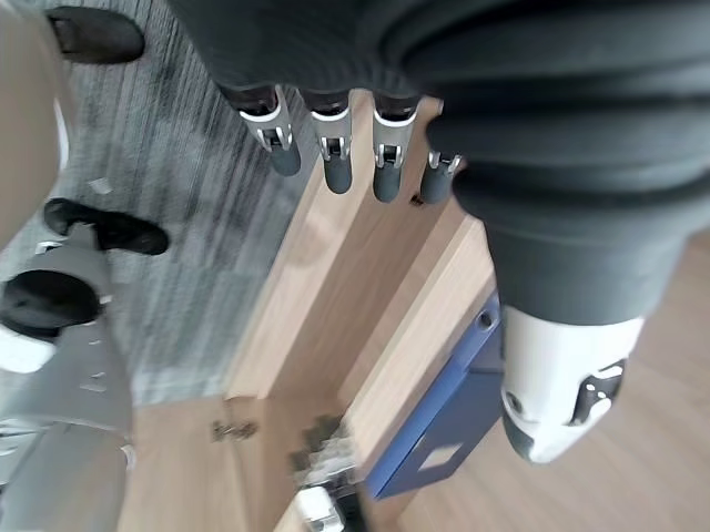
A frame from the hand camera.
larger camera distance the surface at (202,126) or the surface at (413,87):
the surface at (202,126)
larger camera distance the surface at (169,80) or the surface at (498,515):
the surface at (498,515)
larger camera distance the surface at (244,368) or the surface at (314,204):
the surface at (244,368)
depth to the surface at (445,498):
75.5 cm
